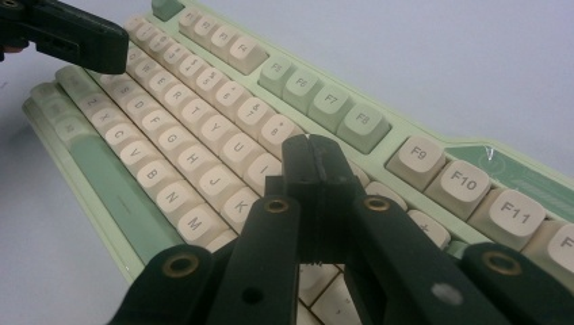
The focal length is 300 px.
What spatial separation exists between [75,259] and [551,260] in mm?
211

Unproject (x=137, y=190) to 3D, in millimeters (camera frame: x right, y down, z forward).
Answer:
(-73, 14, 144)

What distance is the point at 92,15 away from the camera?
0.155 m

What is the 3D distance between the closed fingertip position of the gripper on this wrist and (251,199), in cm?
3.1

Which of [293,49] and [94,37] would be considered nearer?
[94,37]

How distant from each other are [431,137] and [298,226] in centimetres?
8.8

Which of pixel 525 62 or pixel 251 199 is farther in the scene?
pixel 525 62

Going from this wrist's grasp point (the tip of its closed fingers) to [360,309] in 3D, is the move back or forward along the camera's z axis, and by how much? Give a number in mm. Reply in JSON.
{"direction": "back", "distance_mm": 43}

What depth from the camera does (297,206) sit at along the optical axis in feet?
0.233

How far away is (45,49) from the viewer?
14.6cm

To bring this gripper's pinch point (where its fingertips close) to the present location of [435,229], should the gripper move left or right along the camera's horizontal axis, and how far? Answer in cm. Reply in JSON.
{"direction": "right", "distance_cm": 4.5}

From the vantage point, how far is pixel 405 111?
17.8 centimetres

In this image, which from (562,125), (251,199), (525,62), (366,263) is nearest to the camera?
(366,263)

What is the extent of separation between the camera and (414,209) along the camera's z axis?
0.386 ft

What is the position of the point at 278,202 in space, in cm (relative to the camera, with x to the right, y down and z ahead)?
(-0.2, 1.0, 7.4)

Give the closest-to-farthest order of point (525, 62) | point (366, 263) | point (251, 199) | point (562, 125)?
1. point (366, 263)
2. point (251, 199)
3. point (562, 125)
4. point (525, 62)

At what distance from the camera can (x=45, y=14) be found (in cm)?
13.9

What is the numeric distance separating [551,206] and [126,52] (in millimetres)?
205

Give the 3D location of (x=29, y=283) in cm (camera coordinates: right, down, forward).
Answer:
(-13.6, 6.4, 15.5)

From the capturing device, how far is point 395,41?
211 millimetres

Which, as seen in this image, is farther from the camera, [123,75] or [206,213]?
[123,75]

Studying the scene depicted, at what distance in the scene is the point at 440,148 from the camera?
117 mm

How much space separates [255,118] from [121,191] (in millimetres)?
75

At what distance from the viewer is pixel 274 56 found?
0.162 metres

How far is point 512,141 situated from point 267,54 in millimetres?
145

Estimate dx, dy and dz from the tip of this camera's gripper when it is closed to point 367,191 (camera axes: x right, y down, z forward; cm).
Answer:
(2.4, 0.5, 0.6)

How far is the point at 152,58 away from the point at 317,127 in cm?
12.8
